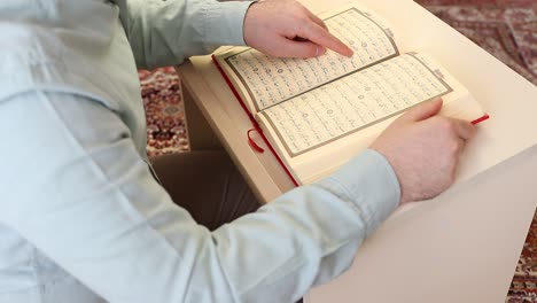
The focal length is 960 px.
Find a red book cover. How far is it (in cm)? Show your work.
Location: (259, 129)
Endpoints: (250, 119), (489, 117)
Size in the image = sqrt((489 - 250)^2 + (119 - 117)^2) = 239 px
Actual size: about 33.8 cm
Depth = focal length * actual size / size in the image = 960 * 33.8 / 239 = 135.8 cm
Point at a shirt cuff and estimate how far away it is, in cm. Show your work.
Location: (367, 187)
Endpoints: (349, 162), (388, 216)
Size in the image = sqrt((388 - 349)^2 + (216 - 162)^2) = 67 px
Actual size: about 8.1 cm
Depth = focal length * actual size / size in the image = 960 * 8.1 / 67 = 116.1 cm
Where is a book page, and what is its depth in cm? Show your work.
Location: (355, 103)
Endpoints: (274, 131), (440, 71)
Size in the image = sqrt((440 - 274)^2 + (131 - 71)^2) = 177 px
Actual size: about 24.1 cm
Depth = focal length * actual size / size in the image = 960 * 24.1 / 177 = 130.7 cm
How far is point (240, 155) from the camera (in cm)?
132.4
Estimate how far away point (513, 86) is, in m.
1.352
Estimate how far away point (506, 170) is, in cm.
128.2
